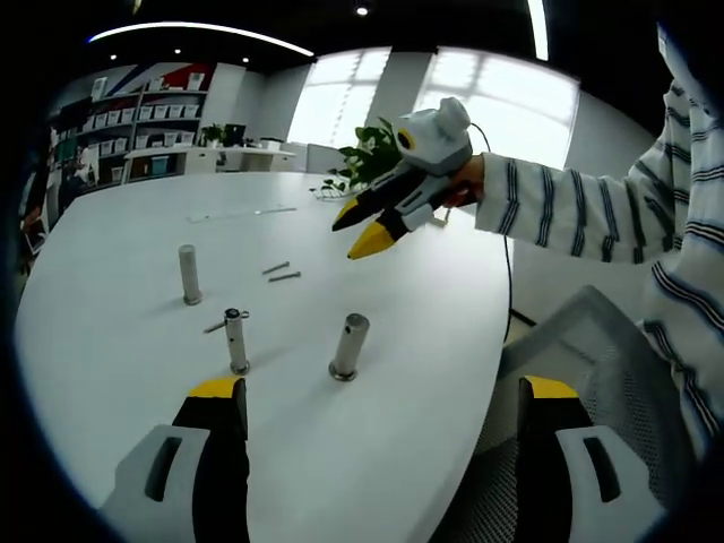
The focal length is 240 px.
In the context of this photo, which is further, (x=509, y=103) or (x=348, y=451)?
(x=509, y=103)

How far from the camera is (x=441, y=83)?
206.1cm

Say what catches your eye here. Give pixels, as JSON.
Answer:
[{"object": "mesh chair", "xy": [588, 363]}, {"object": "striped sleeve", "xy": [588, 209]}]

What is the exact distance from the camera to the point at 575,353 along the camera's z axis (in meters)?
0.211

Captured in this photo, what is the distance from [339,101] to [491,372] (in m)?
4.004

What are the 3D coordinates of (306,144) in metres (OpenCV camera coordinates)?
(-1.231, -2.260, 3.511)

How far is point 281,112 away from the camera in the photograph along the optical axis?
3686 mm

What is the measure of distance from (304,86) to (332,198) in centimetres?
421.6

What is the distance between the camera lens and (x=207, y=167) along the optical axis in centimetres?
205.2

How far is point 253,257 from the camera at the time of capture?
0.337 meters

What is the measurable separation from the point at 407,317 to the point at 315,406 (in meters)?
0.186

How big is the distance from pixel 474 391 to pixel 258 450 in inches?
8.67

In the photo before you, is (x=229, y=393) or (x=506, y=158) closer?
(x=229, y=393)

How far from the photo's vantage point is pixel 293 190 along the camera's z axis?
79.6 centimetres

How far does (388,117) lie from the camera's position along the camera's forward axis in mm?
2493

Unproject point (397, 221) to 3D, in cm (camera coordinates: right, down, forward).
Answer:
(2.0, -5.7, 24.1)

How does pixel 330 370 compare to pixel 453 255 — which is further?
pixel 453 255

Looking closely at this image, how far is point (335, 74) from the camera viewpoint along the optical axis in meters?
2.883
